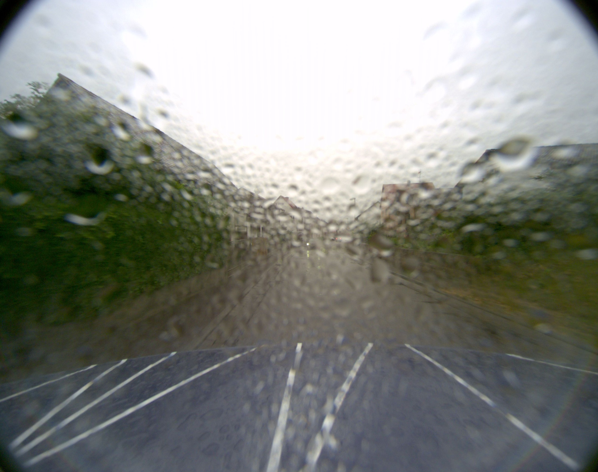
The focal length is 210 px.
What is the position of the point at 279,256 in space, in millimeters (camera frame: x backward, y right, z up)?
(-18160, -1804, -1579)

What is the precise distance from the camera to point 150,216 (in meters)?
4.33

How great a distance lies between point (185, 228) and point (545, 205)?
1003 centimetres

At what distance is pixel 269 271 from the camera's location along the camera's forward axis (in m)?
10.4

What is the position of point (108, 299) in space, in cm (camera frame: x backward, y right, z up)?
(-311, -284, -90)

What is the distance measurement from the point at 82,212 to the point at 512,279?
975 cm

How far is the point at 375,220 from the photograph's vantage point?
197 feet

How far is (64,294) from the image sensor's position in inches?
101

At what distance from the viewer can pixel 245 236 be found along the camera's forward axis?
19391mm

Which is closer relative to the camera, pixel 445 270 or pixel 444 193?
pixel 445 270

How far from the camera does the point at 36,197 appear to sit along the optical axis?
9.20ft

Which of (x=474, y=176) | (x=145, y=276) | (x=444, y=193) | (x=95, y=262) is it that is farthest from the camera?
(x=444, y=193)

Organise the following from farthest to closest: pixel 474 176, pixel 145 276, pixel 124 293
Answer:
pixel 474 176 > pixel 145 276 > pixel 124 293

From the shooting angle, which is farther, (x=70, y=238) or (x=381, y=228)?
(x=381, y=228)

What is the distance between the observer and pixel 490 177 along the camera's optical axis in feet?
54.2

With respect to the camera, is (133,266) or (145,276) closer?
(133,266)

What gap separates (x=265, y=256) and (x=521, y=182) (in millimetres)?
17548

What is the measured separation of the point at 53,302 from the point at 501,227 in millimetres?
10011

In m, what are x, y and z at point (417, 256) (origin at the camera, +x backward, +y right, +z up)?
(-9.80, 5.48, -0.83)

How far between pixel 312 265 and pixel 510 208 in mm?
9024

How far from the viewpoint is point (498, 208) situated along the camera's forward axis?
675cm

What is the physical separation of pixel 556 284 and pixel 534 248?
1.91 m

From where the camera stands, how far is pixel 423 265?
363 inches
